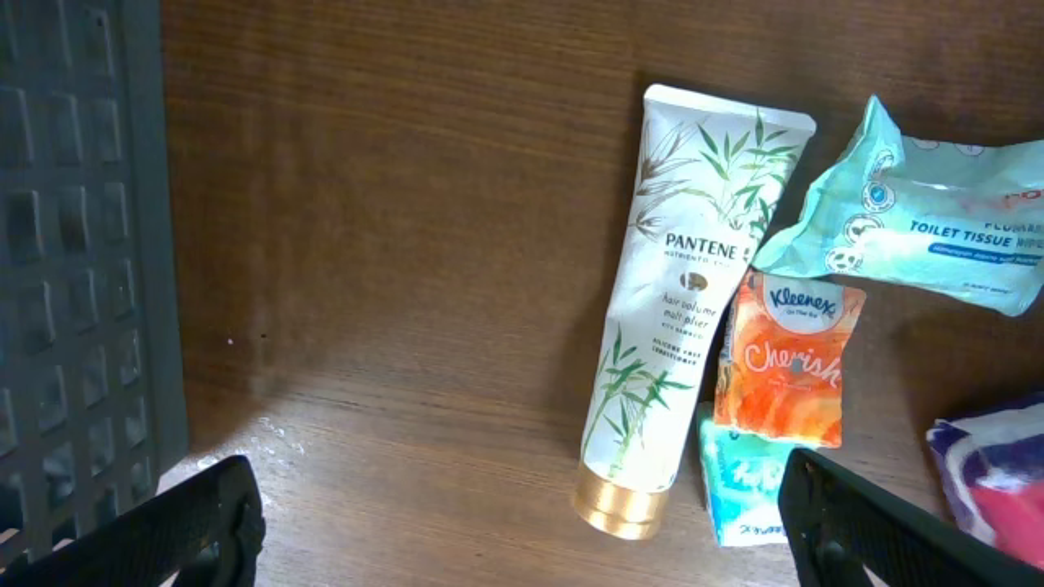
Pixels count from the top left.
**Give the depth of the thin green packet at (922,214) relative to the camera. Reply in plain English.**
Measured from the camera, the thin green packet at (922,214) is 210 mm away.

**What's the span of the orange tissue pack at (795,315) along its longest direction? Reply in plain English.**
The longest measurement of the orange tissue pack at (795,315) is around 74 mm.

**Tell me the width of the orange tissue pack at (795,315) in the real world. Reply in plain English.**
In reality, the orange tissue pack at (795,315) is 50 mm wide.

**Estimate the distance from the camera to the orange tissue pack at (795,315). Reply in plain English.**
Measured from the camera, the orange tissue pack at (795,315) is 239 mm away.

